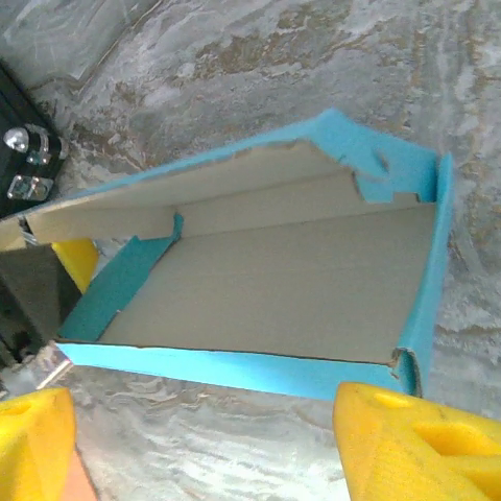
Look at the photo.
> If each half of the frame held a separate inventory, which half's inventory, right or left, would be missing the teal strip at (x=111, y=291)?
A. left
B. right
B
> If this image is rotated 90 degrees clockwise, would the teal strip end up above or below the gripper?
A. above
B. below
A
